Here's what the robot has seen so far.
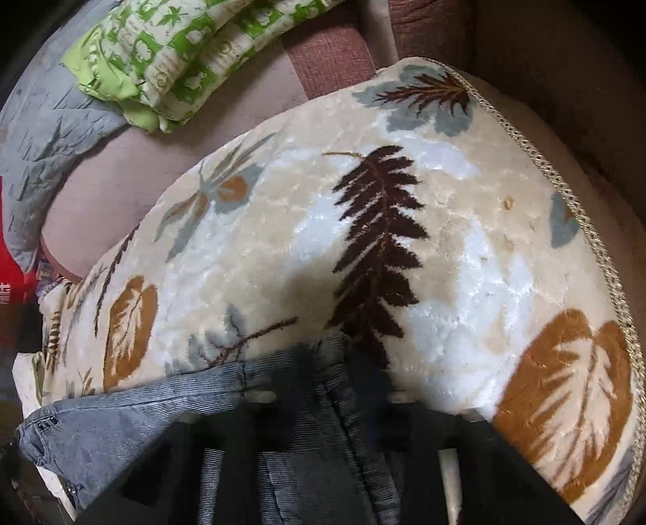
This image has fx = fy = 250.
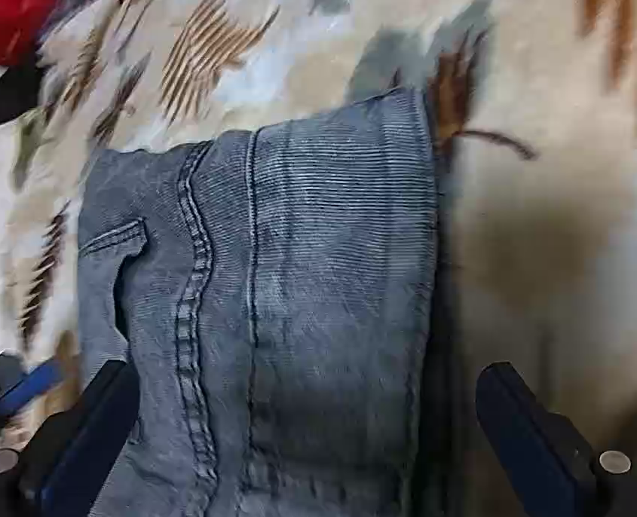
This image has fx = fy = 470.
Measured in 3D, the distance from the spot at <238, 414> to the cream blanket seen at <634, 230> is 16.1 centimeters.
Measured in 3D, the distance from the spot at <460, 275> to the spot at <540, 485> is 9.7 centimeters.
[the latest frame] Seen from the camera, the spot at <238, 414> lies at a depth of 17.8 centimeters.
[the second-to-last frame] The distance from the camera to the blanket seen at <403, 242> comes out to 13.8 centimeters.
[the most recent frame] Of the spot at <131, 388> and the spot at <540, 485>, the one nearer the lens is the spot at <540, 485>.
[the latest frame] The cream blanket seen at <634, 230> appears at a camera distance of 12.5 centimeters.
